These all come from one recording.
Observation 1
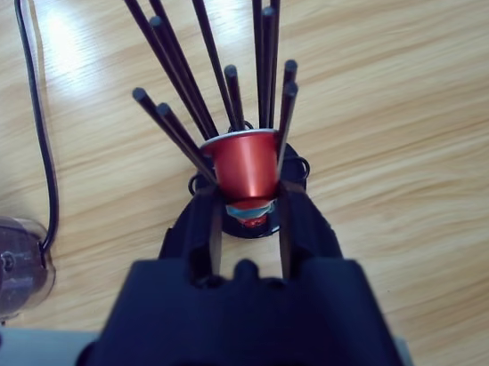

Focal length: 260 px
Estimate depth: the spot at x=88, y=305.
approx. 254 millimeters
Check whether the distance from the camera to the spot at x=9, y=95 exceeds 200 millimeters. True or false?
true
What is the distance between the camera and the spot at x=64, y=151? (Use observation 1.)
approx. 293 millimeters
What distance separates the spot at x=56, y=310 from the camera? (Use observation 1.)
approx. 255 millimeters
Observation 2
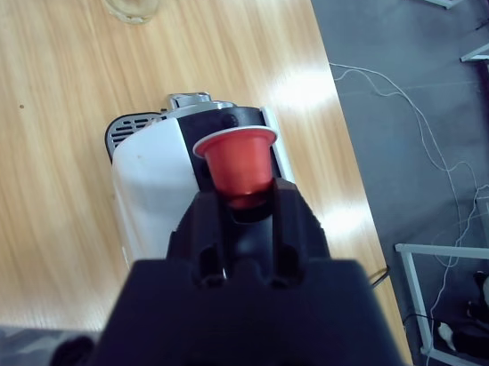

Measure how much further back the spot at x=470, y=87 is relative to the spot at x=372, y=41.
approx. 627 millimeters
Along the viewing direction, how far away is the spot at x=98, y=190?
approx. 293 millimeters
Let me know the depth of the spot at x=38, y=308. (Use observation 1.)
approx. 257 millimeters
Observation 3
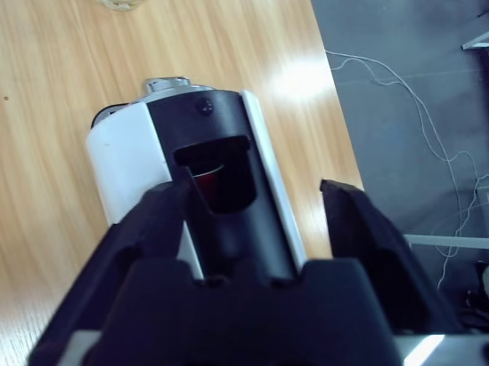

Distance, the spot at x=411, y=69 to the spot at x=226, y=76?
approx. 2144 millimeters
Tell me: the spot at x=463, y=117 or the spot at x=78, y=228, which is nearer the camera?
the spot at x=78, y=228
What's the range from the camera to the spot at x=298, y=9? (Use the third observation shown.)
approx. 469 millimeters
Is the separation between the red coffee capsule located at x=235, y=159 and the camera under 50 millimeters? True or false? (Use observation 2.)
false
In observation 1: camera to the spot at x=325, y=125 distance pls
approx. 276 millimeters
